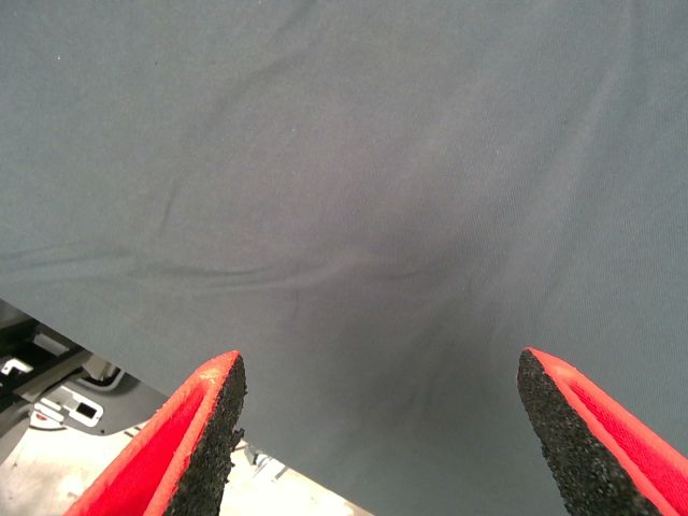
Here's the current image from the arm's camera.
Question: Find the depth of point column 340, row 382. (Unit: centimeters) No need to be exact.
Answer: 22 cm

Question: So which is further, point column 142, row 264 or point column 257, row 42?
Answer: Point column 142, row 264

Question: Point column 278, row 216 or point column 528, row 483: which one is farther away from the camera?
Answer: Point column 528, row 483

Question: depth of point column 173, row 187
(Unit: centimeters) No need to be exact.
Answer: 20 cm

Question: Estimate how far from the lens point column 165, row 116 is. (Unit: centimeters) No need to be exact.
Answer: 19 cm

